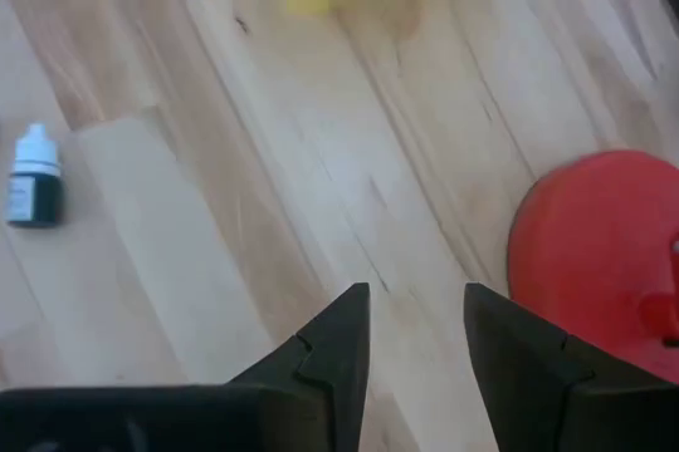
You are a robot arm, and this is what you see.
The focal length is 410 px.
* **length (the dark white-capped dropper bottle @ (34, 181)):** 5 centimetres
